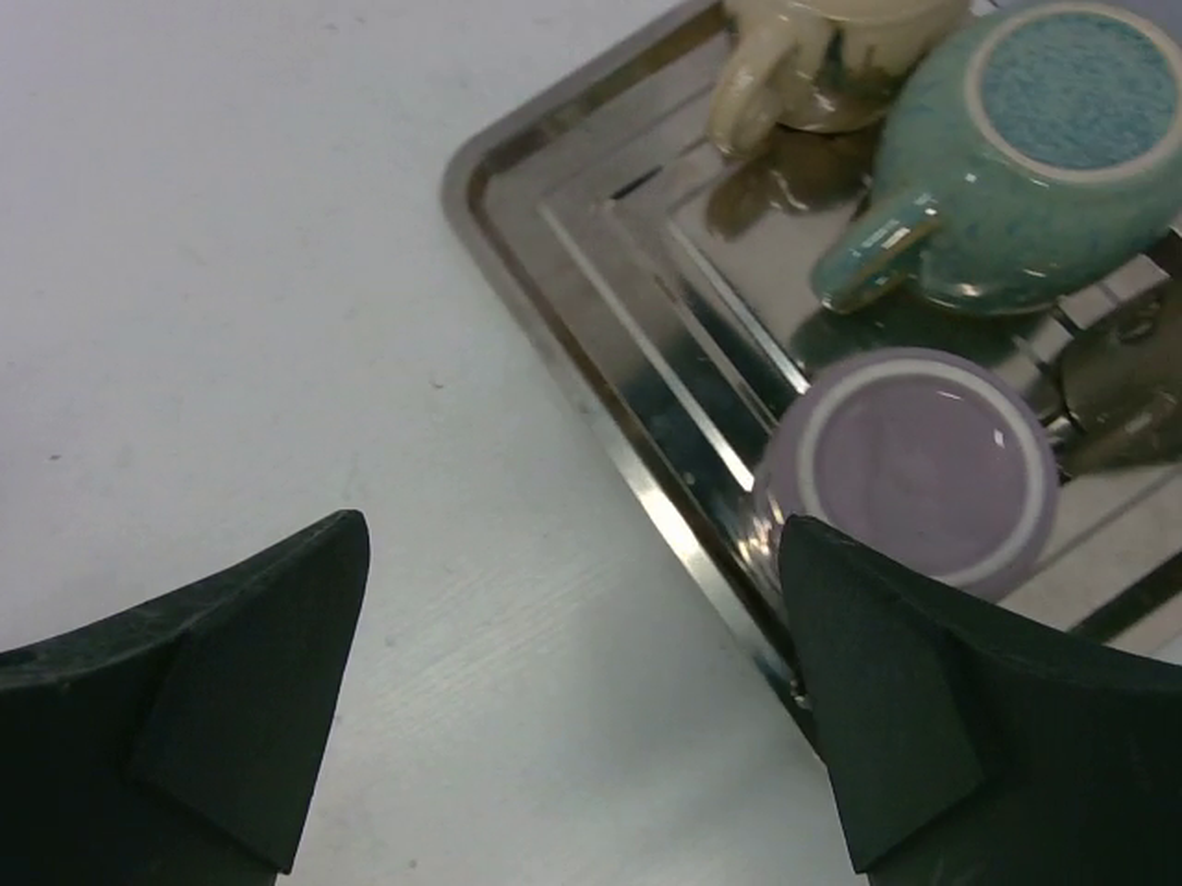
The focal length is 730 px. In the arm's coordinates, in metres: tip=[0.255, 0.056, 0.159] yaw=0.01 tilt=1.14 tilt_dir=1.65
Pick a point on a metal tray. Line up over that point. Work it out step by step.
Metal tray: at (651, 263)
Where the gripper would land: (638, 587)
Error right in the picture ≈ 0.008 m
Error up in the picture ≈ 0.149 m
Picture right, in the arm's axes = (cos(yaw), sin(yaw)) = (cos(0.01), sin(0.01)) = (1.000, 0.010)
Picture up, in the arm's axes = (-sin(yaw), cos(yaw)) = (-0.010, 1.000)
Move = error right × picture right + error up × picture up = 0.008 × (1.000, 0.010) + 0.149 × (-0.010, 1.000) = (0.007, 0.149) m
Target = tip + move = (0.255, 0.056) + (0.007, 0.149) = (0.262, 0.205) m
Distance to move = √(0.007² + 0.149²) = 0.149 m
Already lined up (within 0.02 m)? 0.149 ≥ 0.02, so no
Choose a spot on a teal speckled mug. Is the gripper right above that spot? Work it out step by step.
Teal speckled mug: at (1027, 167)
Where the gripper would land: (638, 587)
Error right in the picture ≈ 0.137 m
Error up in the picture ≈ 0.129 m
Picture right, in the arm's axes = (cos(yaw), sin(yaw)) = (cos(0.01), sin(0.01)) = (1.000, 0.010)
Picture up, in the arm's axes = (-sin(yaw), cos(yaw)) = (-0.010, 1.000)
Move = error right × picture right + error up × picture up = 0.137 × (1.000, 0.010) + 0.129 × (-0.010, 1.000) = (0.136, 0.130) m
Target = tip + move = (0.255, 0.056) + (0.136, 0.130) = (0.391, 0.186) m
Distance to move = √(0.136² + 0.130²) = 0.188 m
Lined up (within 0.02 m)? 0.188 ≥ 0.02, so no
